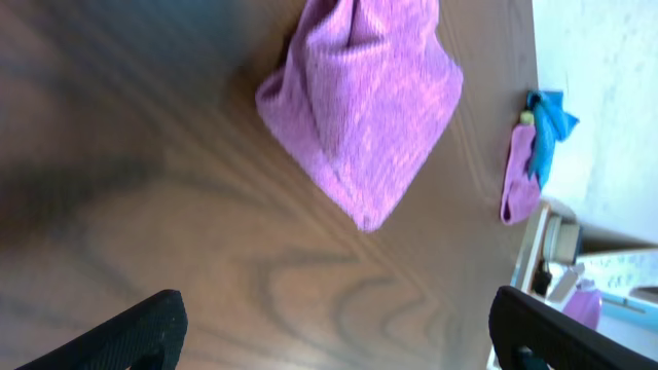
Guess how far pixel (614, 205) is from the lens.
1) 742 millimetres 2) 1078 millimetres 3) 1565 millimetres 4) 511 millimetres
2) 1078 millimetres
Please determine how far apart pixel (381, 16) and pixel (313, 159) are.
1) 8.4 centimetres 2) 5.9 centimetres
1) 8.4 centimetres
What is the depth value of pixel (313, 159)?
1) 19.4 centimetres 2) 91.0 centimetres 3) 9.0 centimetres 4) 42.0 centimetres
1) 19.4 centimetres
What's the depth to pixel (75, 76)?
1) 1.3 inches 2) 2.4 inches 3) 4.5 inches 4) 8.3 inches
3) 4.5 inches
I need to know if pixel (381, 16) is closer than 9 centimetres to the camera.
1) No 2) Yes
1) No
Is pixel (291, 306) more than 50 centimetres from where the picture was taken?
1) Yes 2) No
2) No
